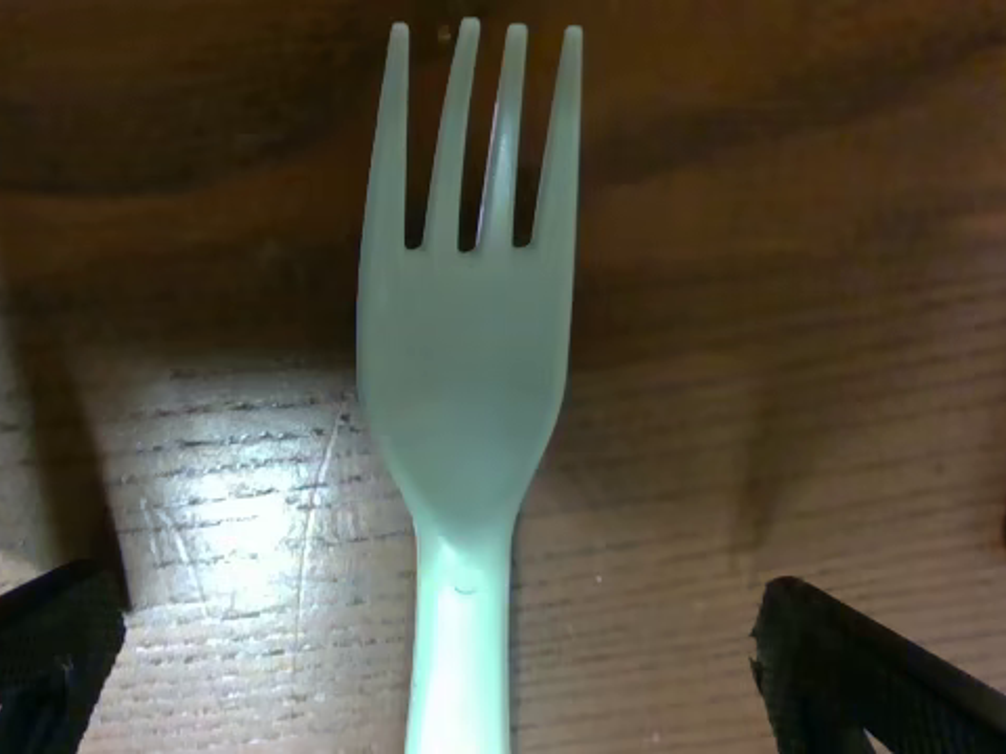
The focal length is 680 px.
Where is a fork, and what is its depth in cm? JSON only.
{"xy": [464, 313], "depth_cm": 8.3}
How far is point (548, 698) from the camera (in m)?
0.116
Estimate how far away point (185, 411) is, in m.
0.090
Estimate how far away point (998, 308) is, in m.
0.093
